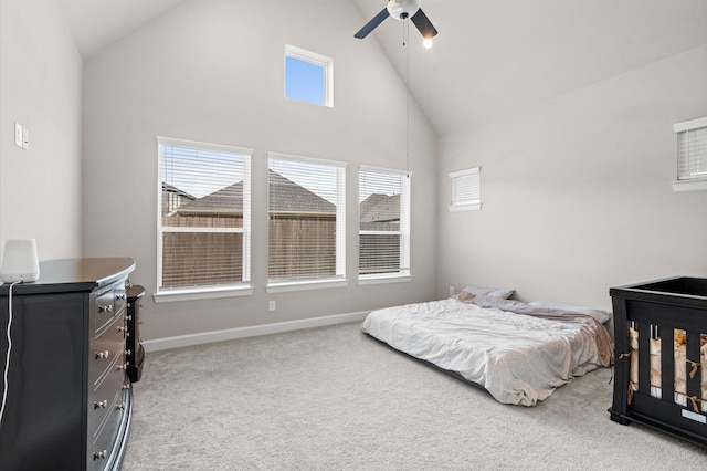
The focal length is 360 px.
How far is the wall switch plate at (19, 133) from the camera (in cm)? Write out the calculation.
Opposite edges: (18, 123), (19, 147)
Physical span ≈ 12.7 cm
Apparent span = √((19 - 18)² + (147 - 123)²) = 24 px
Distance from the camera = focal length × physical span / apparent span = 360 × 12.7 / 24 = 190.5 cm
